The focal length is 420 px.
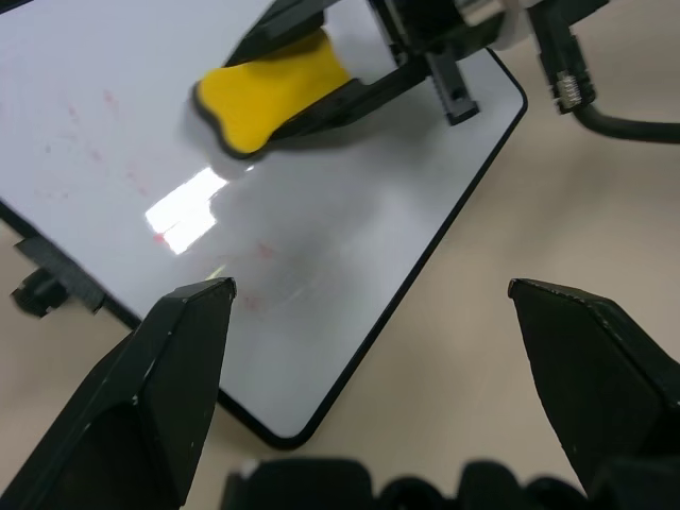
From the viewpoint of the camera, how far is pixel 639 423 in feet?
0.20

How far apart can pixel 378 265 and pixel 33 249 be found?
0.13m

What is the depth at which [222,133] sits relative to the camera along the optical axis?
0.18 metres

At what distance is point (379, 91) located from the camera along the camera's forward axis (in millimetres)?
176

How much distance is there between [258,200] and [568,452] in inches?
5.47

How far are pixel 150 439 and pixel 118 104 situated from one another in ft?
0.46

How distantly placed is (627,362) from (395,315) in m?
0.13

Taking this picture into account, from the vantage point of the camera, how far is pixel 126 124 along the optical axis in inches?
6.20

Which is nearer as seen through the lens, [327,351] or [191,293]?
[191,293]

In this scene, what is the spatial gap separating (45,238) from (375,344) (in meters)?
0.13

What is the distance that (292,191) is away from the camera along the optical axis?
184mm

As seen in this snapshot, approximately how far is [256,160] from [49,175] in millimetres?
76

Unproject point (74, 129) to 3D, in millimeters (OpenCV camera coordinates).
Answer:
(-94, -45, 147)

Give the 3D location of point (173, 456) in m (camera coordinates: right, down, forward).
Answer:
(-0.026, 0.032, 0.066)

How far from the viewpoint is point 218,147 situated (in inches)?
6.87

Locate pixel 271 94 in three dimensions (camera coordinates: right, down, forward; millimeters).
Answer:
(-27, -65, 166)

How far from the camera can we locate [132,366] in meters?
0.06

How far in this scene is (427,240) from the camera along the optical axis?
0.696ft

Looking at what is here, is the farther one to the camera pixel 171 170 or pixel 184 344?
pixel 171 170

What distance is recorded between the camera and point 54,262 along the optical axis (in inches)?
5.30

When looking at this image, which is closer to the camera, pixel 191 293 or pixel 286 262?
pixel 191 293
